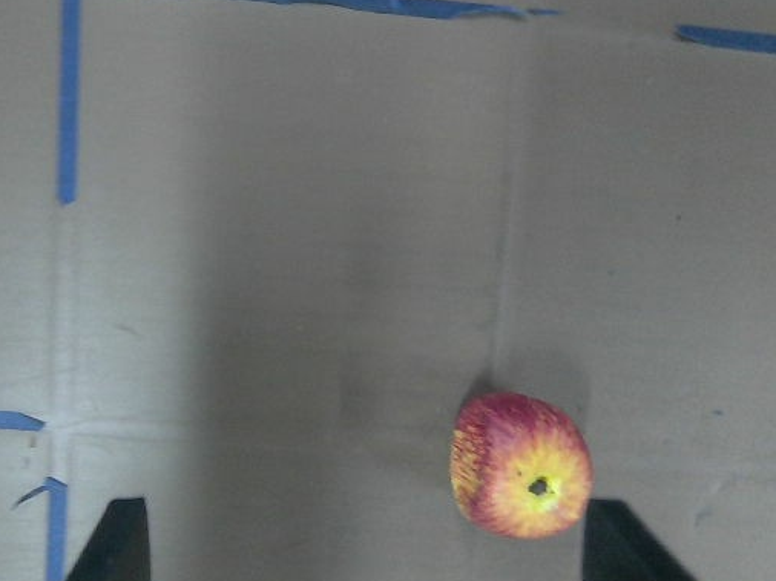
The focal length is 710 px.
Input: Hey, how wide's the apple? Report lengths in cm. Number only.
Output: 7.1
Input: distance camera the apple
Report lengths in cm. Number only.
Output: 34.4
